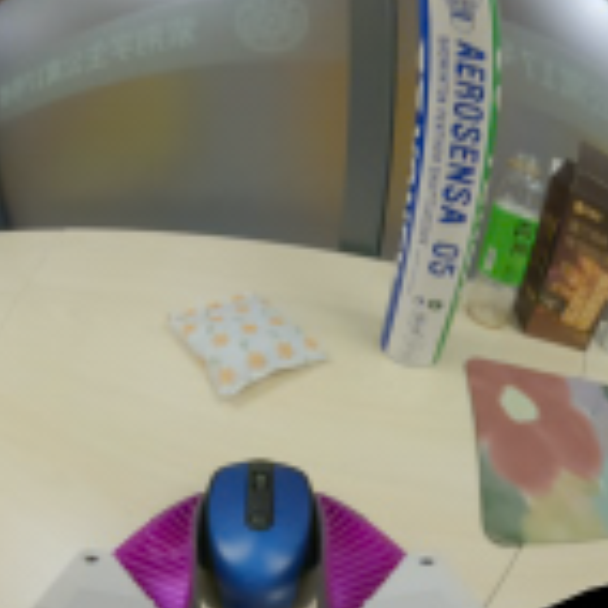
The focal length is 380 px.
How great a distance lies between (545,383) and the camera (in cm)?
33.8

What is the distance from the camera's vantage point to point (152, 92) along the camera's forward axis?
0.568m

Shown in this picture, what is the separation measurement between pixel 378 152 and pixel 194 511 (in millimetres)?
491

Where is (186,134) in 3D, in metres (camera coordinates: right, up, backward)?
(-0.201, 0.315, -0.609)

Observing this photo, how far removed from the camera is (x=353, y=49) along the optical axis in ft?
1.339

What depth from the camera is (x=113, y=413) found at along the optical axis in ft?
0.903

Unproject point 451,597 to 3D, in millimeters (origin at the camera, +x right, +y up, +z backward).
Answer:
(42, -73, -69)

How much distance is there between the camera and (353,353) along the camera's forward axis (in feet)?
1.188

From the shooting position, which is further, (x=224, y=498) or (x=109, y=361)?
(x=109, y=361)

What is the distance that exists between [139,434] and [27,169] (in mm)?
841

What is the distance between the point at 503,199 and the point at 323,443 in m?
0.312

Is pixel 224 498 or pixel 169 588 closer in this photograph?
pixel 169 588

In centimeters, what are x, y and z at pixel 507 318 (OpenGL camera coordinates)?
(25.4, -0.9, -41.6)

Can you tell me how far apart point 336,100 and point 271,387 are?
45.9 centimetres

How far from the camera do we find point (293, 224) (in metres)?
0.666

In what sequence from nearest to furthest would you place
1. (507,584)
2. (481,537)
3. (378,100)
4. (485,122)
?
(507,584) → (481,537) → (485,122) → (378,100)

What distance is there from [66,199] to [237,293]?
0.607m

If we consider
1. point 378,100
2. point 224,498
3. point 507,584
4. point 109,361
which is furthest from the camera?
point 378,100

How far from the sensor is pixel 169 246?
55.1cm

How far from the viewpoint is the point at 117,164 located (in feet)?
2.178

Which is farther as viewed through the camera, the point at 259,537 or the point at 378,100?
the point at 378,100

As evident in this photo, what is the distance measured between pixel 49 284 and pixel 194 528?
0.494m

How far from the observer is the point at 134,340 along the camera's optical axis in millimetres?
357
